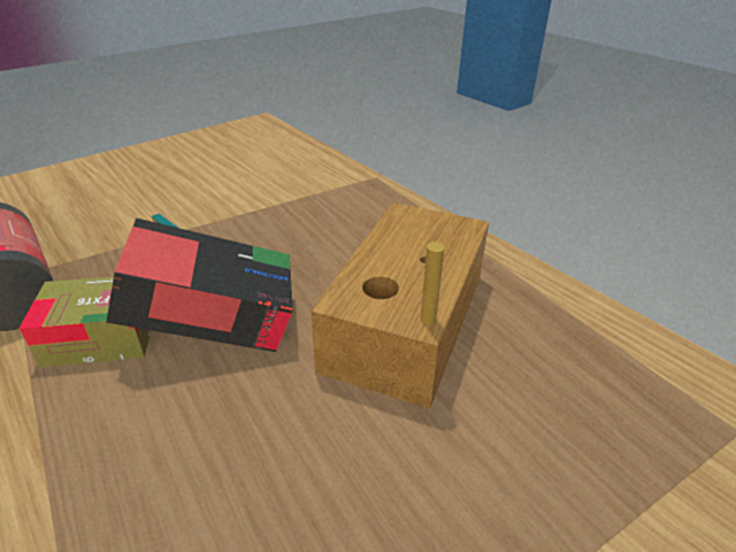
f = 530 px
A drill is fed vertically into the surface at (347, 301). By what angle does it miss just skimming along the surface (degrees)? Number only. 90
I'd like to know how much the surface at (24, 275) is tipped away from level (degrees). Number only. 90
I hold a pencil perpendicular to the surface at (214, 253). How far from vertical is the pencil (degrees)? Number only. 22
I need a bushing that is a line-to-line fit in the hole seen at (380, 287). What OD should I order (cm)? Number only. 2.7
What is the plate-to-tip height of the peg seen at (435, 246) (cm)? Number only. 5.8
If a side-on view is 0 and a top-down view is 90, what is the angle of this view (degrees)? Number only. 37
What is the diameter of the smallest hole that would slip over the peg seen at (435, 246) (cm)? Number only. 1.0
